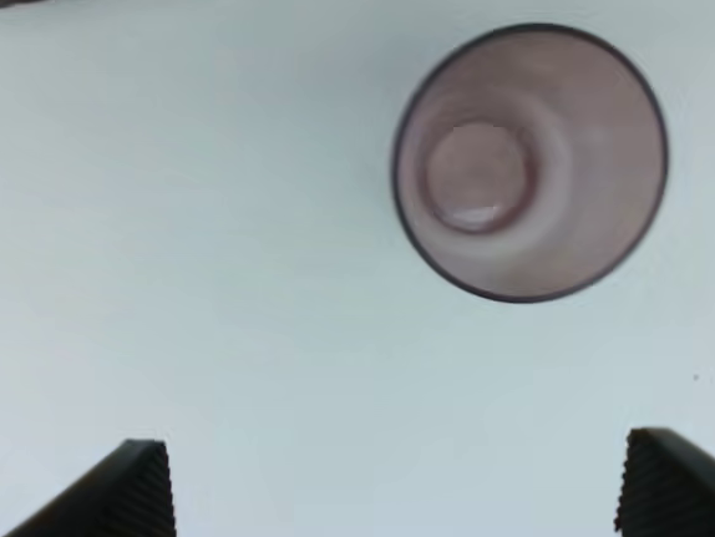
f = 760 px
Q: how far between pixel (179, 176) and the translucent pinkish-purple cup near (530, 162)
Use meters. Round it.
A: 0.13 meters.
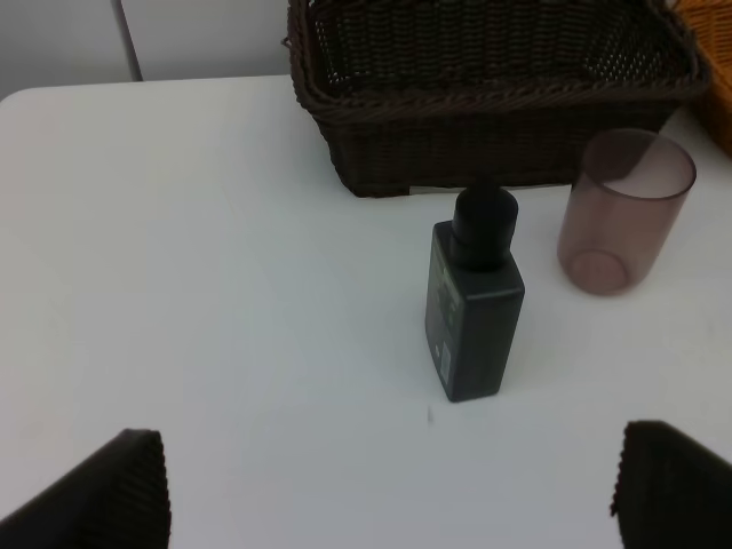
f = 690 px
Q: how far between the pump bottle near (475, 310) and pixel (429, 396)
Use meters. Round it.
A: 0.10 meters.
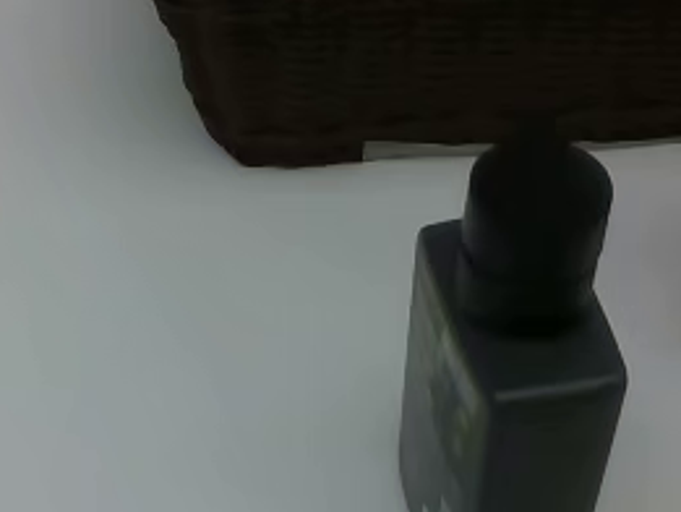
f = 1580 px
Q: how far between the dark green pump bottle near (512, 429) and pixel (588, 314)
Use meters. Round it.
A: 0.03 meters.
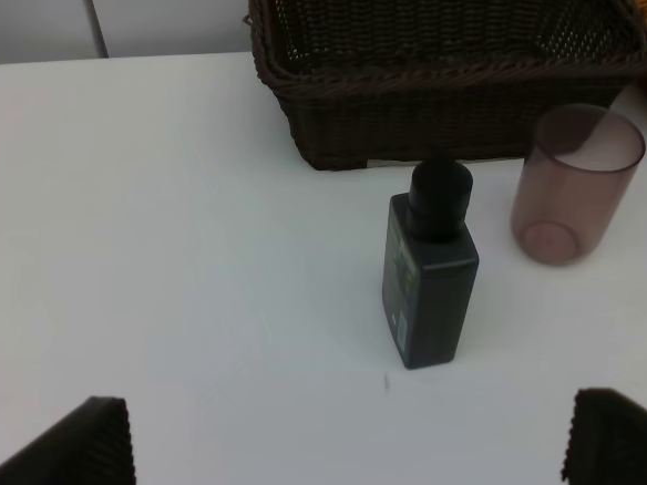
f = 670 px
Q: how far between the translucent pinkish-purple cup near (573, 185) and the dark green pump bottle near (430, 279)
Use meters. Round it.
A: 0.13 meters.
